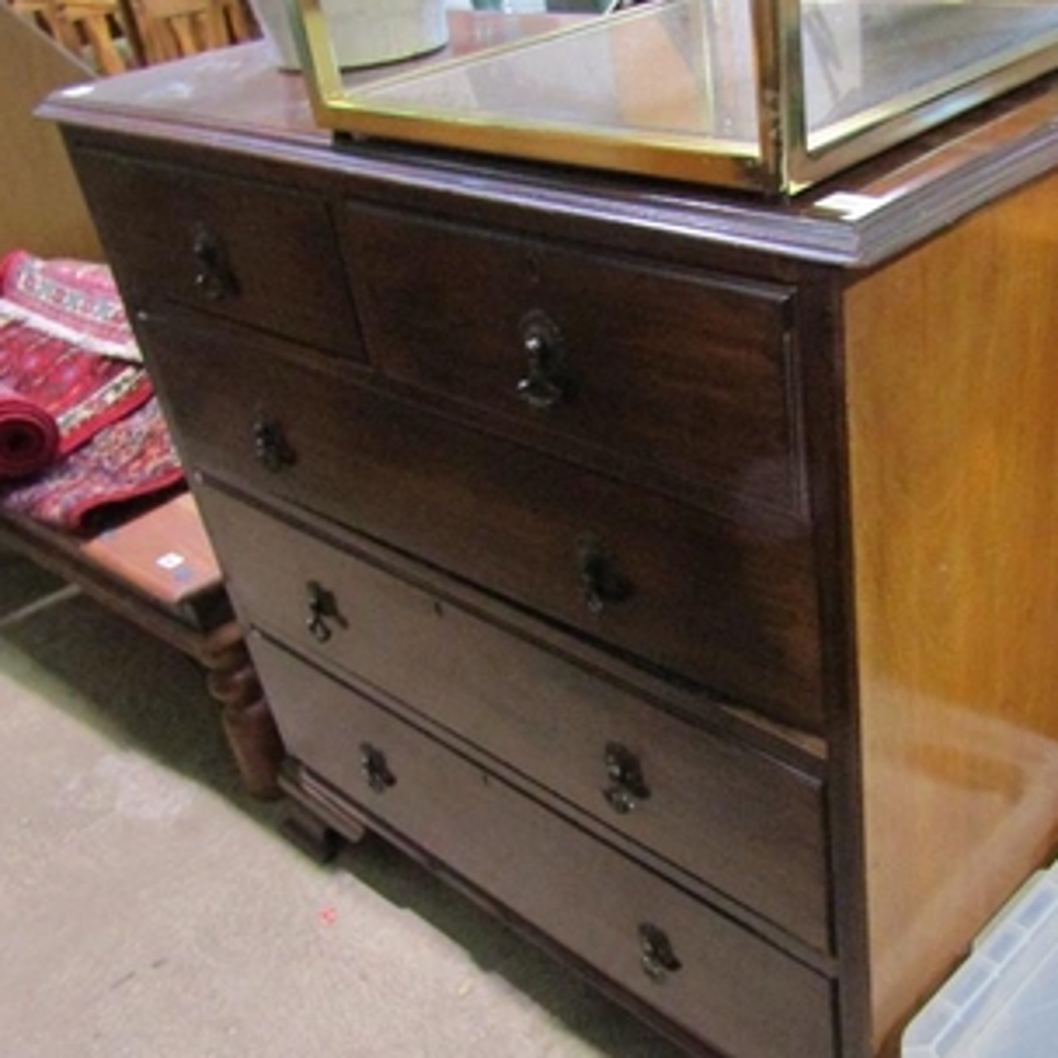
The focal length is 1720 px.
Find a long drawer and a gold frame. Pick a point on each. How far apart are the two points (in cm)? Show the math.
Long drawer: pixel (502, 516), depth ≈ 154.9 cm
Gold frame: pixel (690, 154), depth ≈ 123.8 cm
Difference across the image ≈ 29.6 cm
Depth difference = 154.9 − 123.8 = 31.1 cm
Straight-line distance = √(difference across the image² + depth difference²) = √(29.6² + 31.1²) = 42.9 cm
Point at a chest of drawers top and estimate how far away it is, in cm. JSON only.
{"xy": [635, 207], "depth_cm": 124.8}
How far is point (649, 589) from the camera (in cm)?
145.1
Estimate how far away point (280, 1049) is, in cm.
204.5
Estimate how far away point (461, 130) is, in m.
1.372
